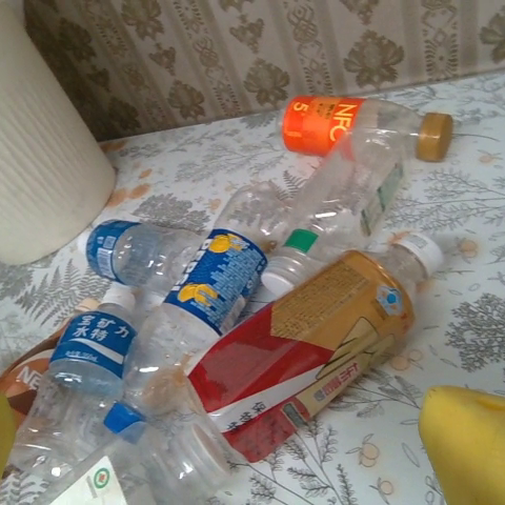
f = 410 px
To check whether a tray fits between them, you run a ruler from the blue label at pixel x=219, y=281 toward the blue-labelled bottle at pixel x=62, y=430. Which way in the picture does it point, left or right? left
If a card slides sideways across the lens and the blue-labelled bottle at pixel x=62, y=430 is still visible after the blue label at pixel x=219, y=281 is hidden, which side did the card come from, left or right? right
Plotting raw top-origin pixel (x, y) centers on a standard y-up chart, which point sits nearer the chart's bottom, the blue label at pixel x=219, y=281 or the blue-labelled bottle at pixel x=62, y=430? the blue label
